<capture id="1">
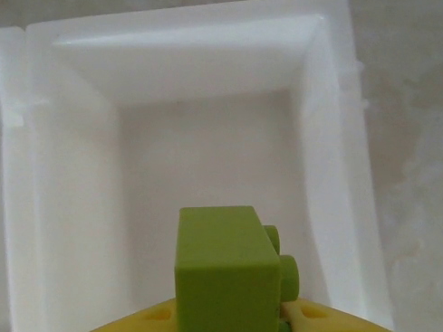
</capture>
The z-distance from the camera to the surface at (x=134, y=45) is 5.3 inches.
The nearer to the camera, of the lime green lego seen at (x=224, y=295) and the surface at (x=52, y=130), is the lime green lego seen at (x=224, y=295).
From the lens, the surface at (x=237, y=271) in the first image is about 2.4 inches away.
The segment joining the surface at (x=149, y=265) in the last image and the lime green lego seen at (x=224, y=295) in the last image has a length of 5.7 inches.
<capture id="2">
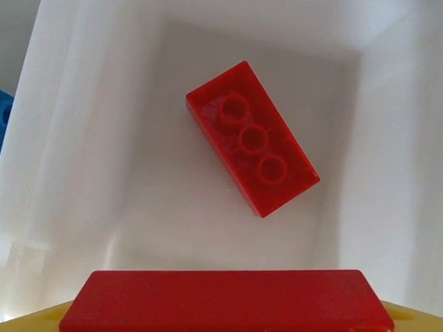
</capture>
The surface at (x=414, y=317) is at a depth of 3.0 inches.
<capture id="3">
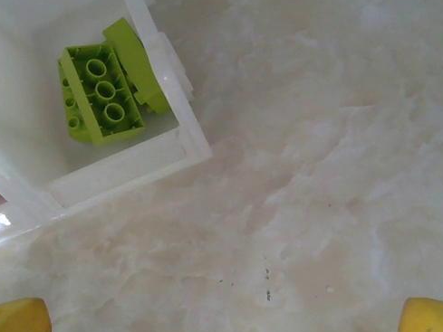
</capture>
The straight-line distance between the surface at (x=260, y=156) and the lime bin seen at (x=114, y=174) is 4.0 inches.
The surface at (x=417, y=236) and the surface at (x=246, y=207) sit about 4.4 inches from each other.
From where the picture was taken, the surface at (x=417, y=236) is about 8.9 inches away.
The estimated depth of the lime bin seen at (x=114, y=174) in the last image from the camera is 9.0 inches.
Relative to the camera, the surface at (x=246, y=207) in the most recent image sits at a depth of 9.8 inches.
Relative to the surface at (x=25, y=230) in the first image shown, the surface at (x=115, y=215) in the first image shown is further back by 2.9 inches.
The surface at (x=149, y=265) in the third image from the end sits 7.7 inches from the camera.
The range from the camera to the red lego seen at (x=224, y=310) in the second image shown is 2.6 inches.
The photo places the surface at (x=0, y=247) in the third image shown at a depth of 10.9 inches.
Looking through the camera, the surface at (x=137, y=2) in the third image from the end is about 8.6 inches away.
